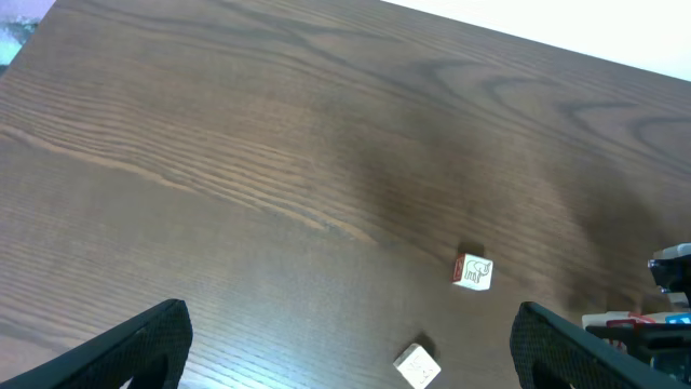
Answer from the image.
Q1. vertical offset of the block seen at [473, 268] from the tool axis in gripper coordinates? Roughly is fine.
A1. Down: 0.16 m

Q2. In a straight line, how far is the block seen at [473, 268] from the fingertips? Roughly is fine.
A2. About 0.30 m

